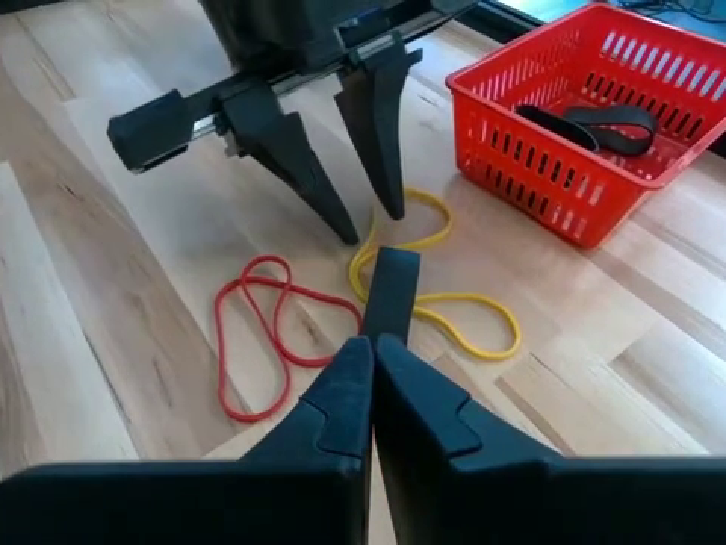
(1) When you look at this photo, can you tell me which of the two, point (437, 414) or point (477, 100), is positioned farther away from the camera that took it?
Solution: Point (477, 100)
(2) How far from the camera would you say point (407, 84) is? A rough figure will do.
Solution: Approx. 356 mm
(3) Kindly provide the distance between point (14, 503) and point (437, 414). A rough figure will do.
Solution: Approx. 51 mm
